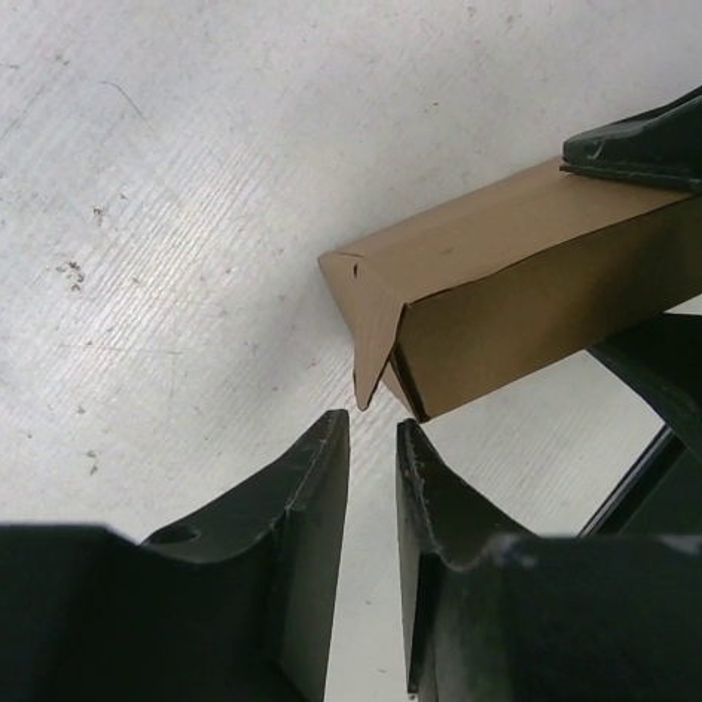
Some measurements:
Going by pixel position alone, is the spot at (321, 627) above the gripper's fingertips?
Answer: No.
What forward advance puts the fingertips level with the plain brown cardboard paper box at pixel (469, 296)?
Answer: Still 0.022 m.
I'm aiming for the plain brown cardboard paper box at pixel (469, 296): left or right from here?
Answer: Right!
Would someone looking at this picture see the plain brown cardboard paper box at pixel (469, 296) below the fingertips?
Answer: No.
